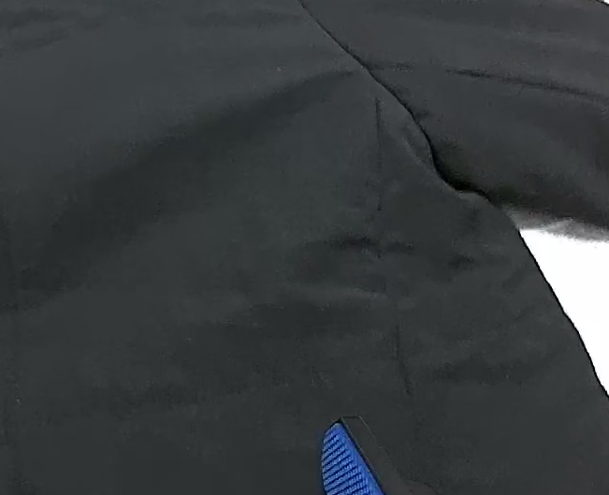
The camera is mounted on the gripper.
(1) What depth does the camera see the spot at [282, 284] at? I need it in m. A rough figure will do.
Solution: 0.17 m
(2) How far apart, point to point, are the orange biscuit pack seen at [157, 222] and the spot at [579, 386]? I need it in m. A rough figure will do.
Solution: not found
(3) Give the pixel coordinates of the large black coat.
Solution: [113, 200]
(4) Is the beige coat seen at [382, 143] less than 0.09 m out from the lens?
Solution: not in view
